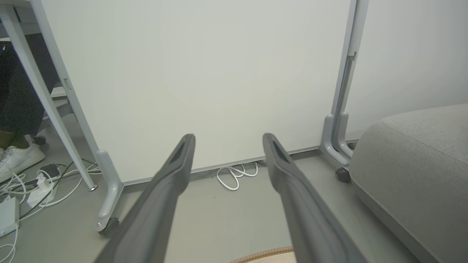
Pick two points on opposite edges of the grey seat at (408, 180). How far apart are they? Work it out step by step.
Physical size ≈ 38.0 cm
Endpoints: (408, 112), (408, 248)
Size in the image = 248 - 112 = 136 px
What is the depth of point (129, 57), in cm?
54.4
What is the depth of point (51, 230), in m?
0.619
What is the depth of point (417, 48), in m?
0.751
